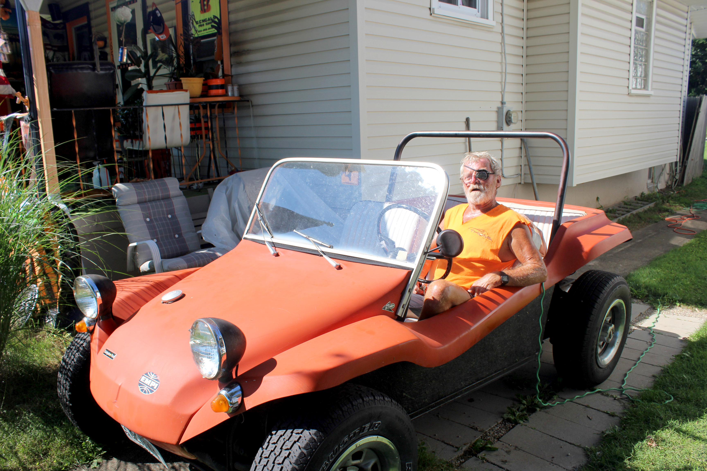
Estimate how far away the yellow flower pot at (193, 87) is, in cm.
640.6
